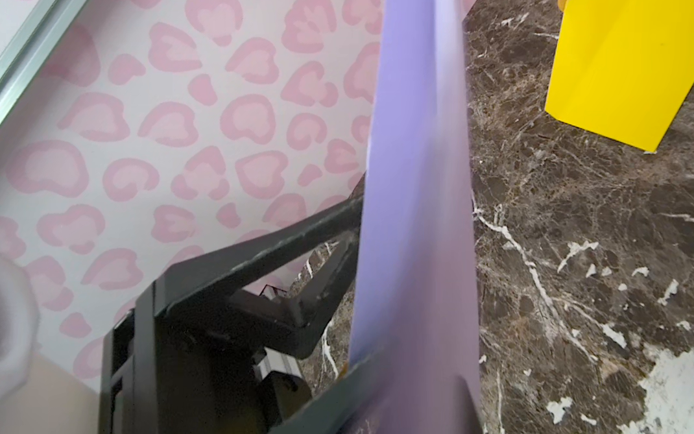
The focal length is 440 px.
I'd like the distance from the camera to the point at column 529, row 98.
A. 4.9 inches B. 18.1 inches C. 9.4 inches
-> B
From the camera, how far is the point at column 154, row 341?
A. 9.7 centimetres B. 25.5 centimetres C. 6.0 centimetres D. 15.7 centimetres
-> D
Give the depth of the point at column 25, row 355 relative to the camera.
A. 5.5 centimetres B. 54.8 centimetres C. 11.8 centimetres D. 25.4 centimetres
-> C
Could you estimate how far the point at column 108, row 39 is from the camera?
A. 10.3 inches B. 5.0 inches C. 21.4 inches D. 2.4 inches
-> C
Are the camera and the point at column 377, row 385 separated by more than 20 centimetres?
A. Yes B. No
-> B
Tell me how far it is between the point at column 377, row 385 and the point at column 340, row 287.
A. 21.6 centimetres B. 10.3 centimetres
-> B
